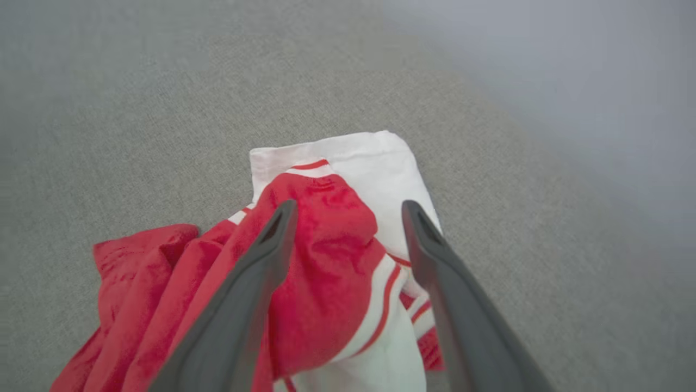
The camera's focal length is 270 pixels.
the spot at 332,157 distance to camera (cm): 18.9
estimated depth of the spot at 421,302 (cm): 14.2
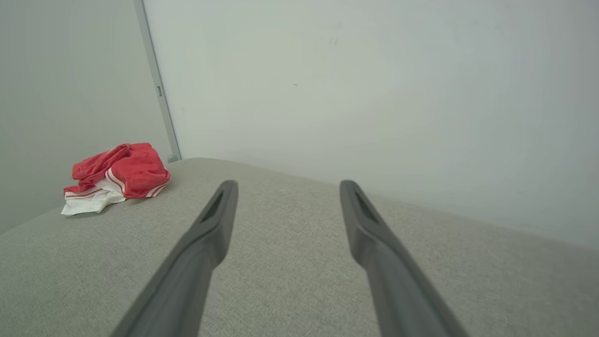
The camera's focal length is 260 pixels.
the spot at 321,301 distance to camera (cm): 24.2
estimated depth of the spot at 279,271 (cm): 27.8
